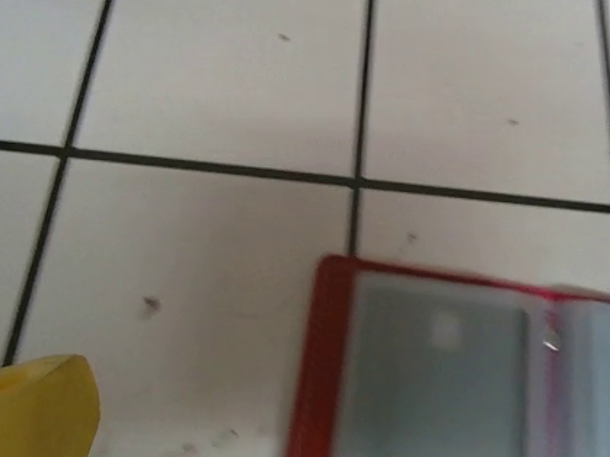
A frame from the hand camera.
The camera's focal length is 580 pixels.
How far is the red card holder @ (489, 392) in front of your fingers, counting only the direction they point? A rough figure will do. 6 centimetres.
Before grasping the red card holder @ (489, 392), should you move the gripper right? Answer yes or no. Yes.
